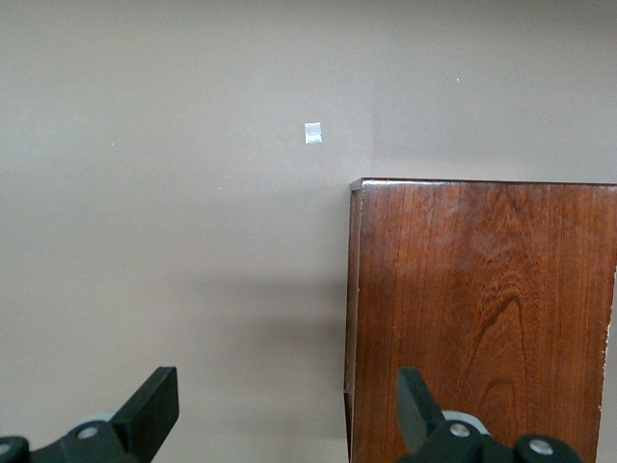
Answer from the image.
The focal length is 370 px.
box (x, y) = (481, 318)
